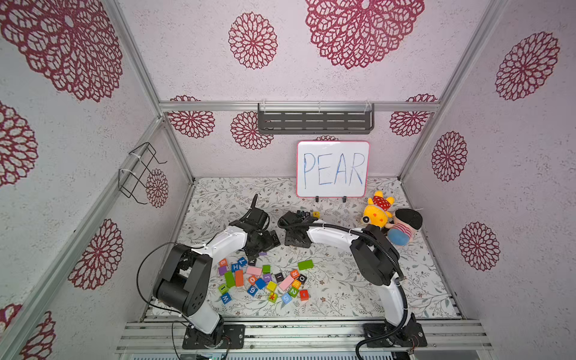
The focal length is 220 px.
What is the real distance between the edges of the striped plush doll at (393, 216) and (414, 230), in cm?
9.9
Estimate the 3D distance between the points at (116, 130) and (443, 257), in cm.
134.9
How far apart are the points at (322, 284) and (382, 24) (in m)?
0.945
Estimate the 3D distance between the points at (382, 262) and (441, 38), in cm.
81.5
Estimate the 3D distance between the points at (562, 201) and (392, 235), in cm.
50.4
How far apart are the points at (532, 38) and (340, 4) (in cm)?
54.6
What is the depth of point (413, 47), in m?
0.801
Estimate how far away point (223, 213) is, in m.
1.085
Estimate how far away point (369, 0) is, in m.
0.702
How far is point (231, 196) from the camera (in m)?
1.157
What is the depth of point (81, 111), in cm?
61.8
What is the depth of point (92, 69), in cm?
64.5
